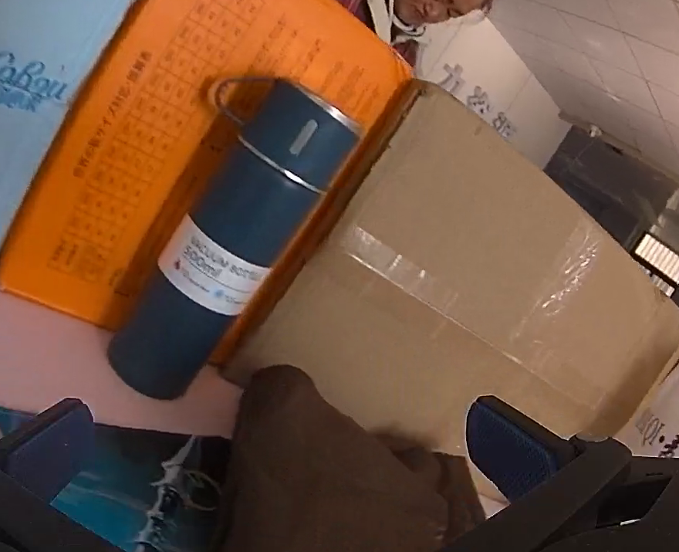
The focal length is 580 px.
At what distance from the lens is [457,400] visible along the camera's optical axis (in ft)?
1.68

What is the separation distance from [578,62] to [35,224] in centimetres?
484.6

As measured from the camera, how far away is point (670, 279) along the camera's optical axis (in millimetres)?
5096

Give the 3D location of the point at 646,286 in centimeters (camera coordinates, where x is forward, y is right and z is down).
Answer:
(52.6, 31.3, 1.1)

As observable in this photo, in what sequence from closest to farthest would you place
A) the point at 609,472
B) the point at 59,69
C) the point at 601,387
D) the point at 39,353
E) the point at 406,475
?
the point at 609,472
the point at 59,69
the point at 39,353
the point at 406,475
the point at 601,387

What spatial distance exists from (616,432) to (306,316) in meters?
0.40

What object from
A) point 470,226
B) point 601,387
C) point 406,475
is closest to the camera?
point 406,475

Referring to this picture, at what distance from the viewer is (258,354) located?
454mm

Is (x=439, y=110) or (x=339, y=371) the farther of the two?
(x=339, y=371)

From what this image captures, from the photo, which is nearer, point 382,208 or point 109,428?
point 109,428

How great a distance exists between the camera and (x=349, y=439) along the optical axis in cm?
39.5

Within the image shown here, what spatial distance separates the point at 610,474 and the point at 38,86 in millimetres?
335

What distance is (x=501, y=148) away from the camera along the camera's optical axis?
43.5cm

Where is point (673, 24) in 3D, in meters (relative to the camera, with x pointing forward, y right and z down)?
(2.748, 2.011, -1.446)

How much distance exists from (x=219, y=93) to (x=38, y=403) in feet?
0.72

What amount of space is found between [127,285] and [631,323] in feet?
1.56

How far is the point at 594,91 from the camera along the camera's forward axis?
15.163ft

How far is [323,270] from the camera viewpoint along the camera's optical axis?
1.427 feet

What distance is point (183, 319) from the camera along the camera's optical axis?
357 mm

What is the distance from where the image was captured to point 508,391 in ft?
1.71

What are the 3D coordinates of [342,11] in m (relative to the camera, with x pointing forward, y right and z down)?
(0.374, 0.005, -0.184)

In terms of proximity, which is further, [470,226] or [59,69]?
[470,226]

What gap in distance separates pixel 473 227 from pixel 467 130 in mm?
77
